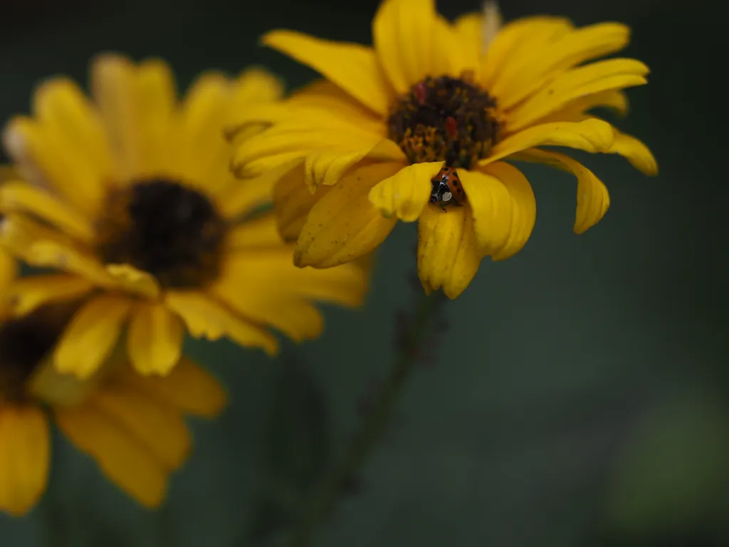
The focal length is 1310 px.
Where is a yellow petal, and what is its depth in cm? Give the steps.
Pixel: (291, 279)
Edge pixels: (221, 275), (366, 283)
Size in the image = sqrt((366 - 221)**2 + (283 - 275)**2) = 145 px
Physical size ~ 2.2 cm
Distance = focal length * physical size / size in the image = 1310 * 2.2 / 145 = 19.9 cm
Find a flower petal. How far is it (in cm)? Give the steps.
Pixel: (579, 88)
Edge pixels: (509, 117), (643, 63)
Size in the image = sqrt((643 - 509)**2 + (117 - 63)**2) = 144 px
Physical size ~ 1.9 cm
Distance = focal length * physical size / size in the image = 1310 * 1.9 / 144 = 17.3 cm
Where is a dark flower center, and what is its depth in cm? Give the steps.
Pixel: (163, 233)
Edge pixels: (105, 211), (221, 253)
Size in the image = sqrt((221 - 105)**2 + (253 - 211)**2) = 123 px
Physical size ~ 2.0 cm
Distance = focal length * physical size / size in the image = 1310 * 2.0 / 123 = 21.3 cm
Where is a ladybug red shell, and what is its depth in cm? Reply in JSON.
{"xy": [447, 188], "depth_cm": 16.5}
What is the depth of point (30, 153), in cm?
21.1
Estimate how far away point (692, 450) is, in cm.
27.3
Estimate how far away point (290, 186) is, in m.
0.179
